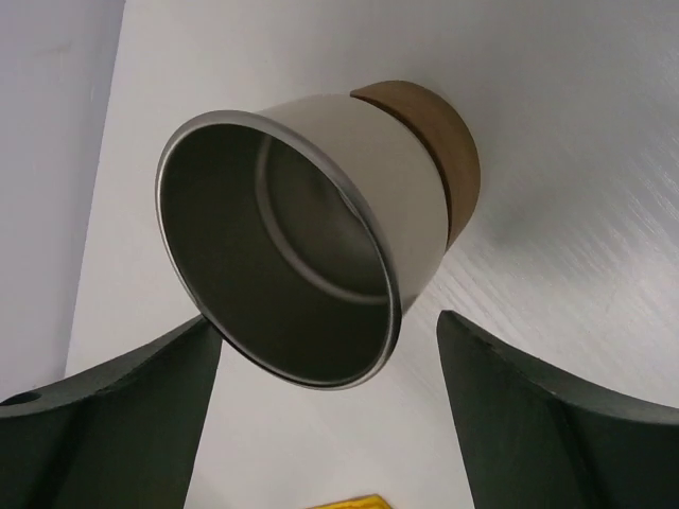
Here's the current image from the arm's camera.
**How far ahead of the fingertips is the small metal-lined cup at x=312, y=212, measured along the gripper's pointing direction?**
1.4 inches along the approach axis.

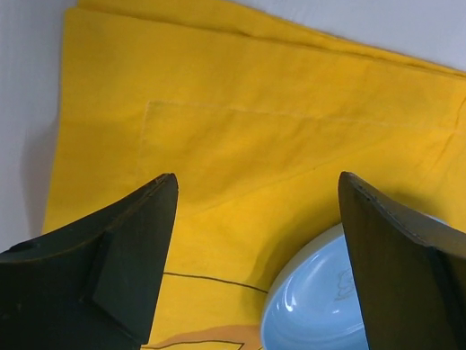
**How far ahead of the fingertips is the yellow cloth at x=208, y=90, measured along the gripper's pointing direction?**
2.8 inches along the approach axis.

